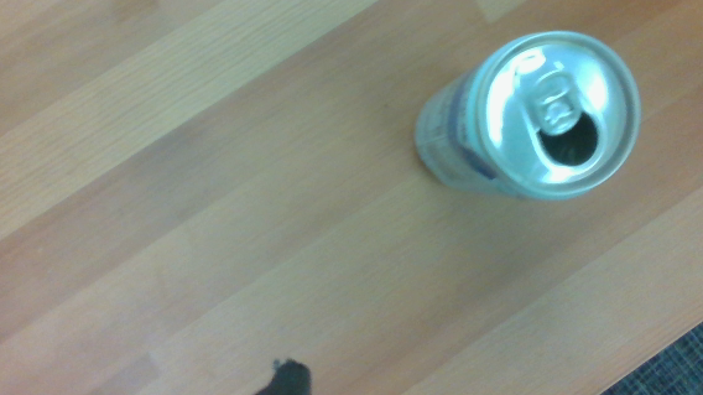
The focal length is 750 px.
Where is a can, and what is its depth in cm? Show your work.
Position in the image: (539, 124)
Edges: (487, 59), (580, 193)
Span in pixels = √((580 - 487)² + (193 - 59)²) = 163 px
Actual span ≈ 5.2 cm
Depth = focal length × actual span / span in pixels = 750 × 5.2 / 163 = 23.9 cm
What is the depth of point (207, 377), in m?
0.352
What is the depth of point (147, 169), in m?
0.360
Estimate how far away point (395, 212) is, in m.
0.365
